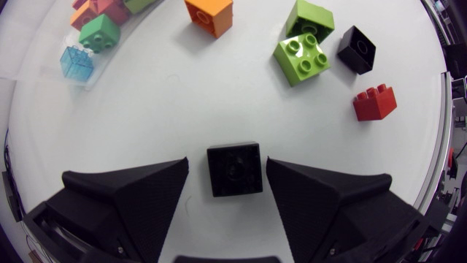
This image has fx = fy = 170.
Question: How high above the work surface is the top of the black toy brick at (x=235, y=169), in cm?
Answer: Its top is 2.3 cm up.

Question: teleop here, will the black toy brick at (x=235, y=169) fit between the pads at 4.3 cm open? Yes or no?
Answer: yes

